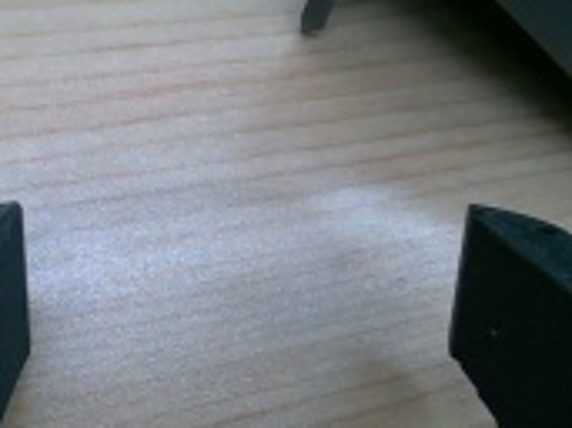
Seen from the camera, which is farther off, the spot at pixel column 556, row 235 or the spot at pixel column 28, row 219?
Answer: the spot at pixel column 28, row 219
The spot at pixel column 91, row 58 and the spot at pixel column 352, row 162: distance in inches? No need to be exact. Write numbers in words.
Answer: two inches
Which is at less depth: the spot at pixel column 439, row 112 or the spot at pixel column 182, row 272?
Answer: the spot at pixel column 182, row 272
Looking at this photo, what's the depth of the spot at pixel column 91, row 58 in inches? No need to be exact. Write numbers in words.
Answer: five inches
